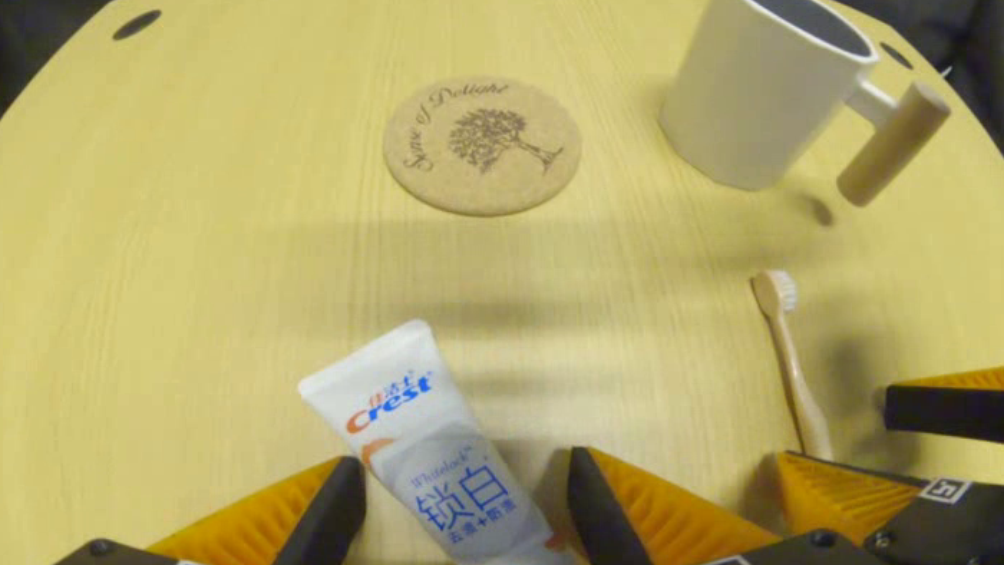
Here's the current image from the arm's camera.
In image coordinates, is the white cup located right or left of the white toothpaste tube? right
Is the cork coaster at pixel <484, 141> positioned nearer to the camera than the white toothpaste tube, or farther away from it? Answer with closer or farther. farther
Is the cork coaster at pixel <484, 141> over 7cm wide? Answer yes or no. yes
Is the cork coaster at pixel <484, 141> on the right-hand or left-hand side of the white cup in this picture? left
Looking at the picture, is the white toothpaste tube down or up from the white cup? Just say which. down
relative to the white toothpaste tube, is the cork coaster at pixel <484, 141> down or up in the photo up
